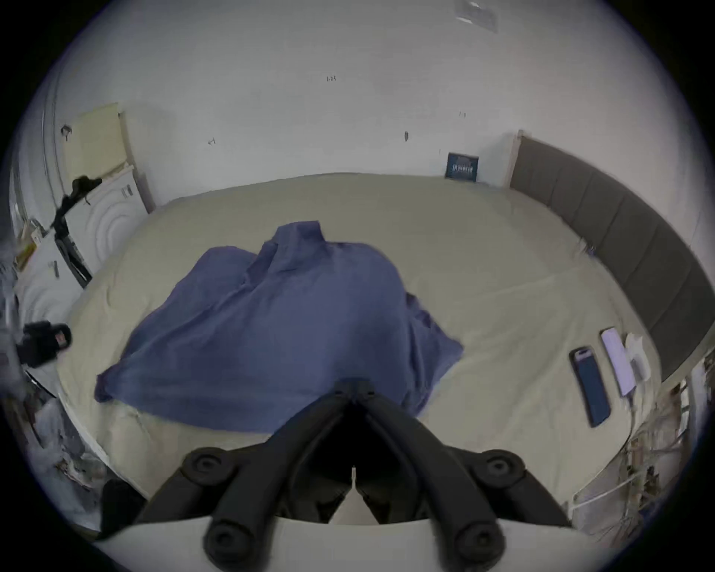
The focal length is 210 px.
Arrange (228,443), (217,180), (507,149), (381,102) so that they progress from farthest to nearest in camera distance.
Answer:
(217,180) > (507,149) > (381,102) > (228,443)

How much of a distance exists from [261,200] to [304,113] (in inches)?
19.07

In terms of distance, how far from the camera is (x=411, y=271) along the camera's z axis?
1.258 ft

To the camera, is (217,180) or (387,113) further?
(217,180)

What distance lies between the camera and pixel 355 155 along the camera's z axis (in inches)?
35.03

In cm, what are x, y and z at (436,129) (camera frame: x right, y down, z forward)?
(37.6, -74.6, 78.2)

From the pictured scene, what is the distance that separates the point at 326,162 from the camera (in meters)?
0.91

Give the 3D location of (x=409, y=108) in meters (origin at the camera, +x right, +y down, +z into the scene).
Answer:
(0.237, -0.806, 0.722)

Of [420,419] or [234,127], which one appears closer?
[420,419]

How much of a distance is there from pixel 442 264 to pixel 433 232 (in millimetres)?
121

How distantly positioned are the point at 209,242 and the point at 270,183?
533mm

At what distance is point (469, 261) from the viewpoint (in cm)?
40.4

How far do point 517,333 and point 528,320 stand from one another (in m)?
0.05

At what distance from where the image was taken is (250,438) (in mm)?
189

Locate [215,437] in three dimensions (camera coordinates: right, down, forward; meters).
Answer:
(-0.179, 0.190, 0.182)

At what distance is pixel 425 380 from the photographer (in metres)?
0.23

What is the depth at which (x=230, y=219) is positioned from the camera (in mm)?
583

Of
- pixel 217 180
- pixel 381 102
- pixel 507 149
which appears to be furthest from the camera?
pixel 217 180

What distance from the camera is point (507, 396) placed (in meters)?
0.21

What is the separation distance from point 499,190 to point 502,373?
2.996 feet

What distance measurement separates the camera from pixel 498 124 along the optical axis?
0.70 meters

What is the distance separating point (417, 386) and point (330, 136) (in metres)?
1.02
